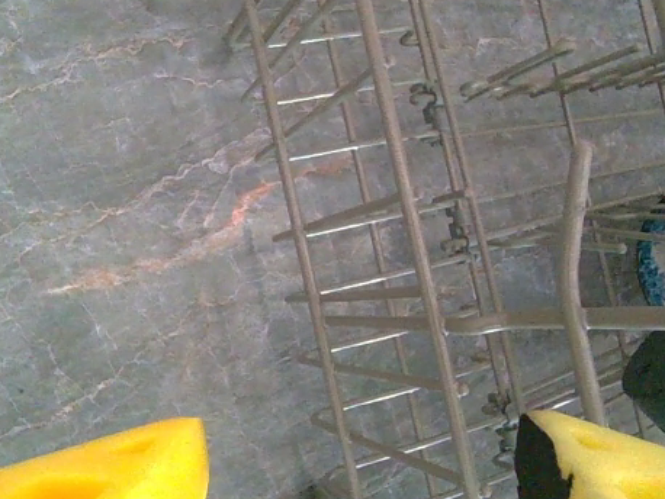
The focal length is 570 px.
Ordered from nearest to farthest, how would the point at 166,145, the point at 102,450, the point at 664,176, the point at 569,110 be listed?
the point at 102,450
the point at 166,145
the point at 569,110
the point at 664,176

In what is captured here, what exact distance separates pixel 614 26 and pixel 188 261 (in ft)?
1.322

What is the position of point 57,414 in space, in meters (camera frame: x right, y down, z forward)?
(-0.123, 0.074, 0.262)

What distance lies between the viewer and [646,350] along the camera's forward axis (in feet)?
0.634

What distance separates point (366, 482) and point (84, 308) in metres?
0.176

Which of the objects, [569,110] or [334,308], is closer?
[334,308]

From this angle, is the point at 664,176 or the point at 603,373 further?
the point at 664,176

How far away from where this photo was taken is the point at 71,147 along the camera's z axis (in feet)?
0.908

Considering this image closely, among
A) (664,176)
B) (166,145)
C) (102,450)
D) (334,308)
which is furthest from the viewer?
(664,176)

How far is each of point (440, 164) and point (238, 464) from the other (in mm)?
216

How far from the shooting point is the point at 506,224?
0.387m

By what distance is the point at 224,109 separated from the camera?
31.1cm

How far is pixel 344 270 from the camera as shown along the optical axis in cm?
33.0

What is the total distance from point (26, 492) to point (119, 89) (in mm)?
253

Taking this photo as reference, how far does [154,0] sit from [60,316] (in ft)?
0.557

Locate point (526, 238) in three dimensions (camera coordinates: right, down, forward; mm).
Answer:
(135, -8, 391)

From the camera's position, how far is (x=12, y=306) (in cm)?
25.9

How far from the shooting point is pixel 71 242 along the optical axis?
0.893ft

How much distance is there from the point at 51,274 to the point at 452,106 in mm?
259

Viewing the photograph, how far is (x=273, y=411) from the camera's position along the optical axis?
0.996 ft

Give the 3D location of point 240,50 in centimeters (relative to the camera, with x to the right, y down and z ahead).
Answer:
(-5.2, -11.2, 31.9)

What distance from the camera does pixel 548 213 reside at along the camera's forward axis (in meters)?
0.404

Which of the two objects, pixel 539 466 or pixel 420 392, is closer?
pixel 539 466
